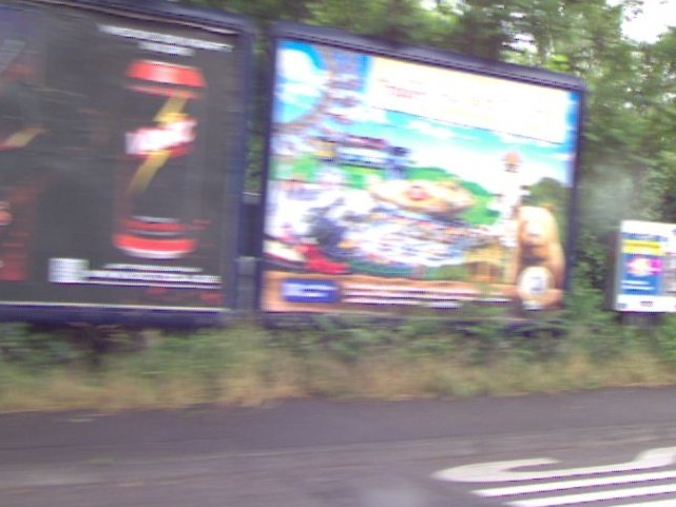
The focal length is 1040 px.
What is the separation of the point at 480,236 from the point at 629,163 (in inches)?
141

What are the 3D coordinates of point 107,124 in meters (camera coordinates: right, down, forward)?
(-2.03, -1.09, 9.43)

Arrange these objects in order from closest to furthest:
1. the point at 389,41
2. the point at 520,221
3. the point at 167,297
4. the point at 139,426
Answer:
the point at 139,426, the point at 167,297, the point at 389,41, the point at 520,221

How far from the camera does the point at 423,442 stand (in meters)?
8.22

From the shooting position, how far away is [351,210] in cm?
1046

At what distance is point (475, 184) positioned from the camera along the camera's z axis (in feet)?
36.2

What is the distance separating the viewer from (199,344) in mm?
9691

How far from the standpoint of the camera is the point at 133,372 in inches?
362

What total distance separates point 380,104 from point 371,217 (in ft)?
3.58

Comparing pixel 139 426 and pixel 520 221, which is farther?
pixel 520 221

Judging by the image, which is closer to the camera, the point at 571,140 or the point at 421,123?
the point at 421,123

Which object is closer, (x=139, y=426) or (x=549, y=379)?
(x=139, y=426)

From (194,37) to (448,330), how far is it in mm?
3746

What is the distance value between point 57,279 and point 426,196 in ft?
12.4

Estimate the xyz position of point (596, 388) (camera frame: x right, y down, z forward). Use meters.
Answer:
(2.68, 1.34, 10.53)

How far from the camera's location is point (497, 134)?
11129mm

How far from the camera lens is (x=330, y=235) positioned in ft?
33.9

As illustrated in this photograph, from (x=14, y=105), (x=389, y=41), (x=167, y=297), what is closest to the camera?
(x=14, y=105)

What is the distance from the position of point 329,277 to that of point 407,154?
1.49 m

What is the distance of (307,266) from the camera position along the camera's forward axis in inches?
403

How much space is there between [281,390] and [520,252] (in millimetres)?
3339

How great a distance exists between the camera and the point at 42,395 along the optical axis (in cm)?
882

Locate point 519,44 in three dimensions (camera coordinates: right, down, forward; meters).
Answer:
(2.02, -2.23, 11.44)
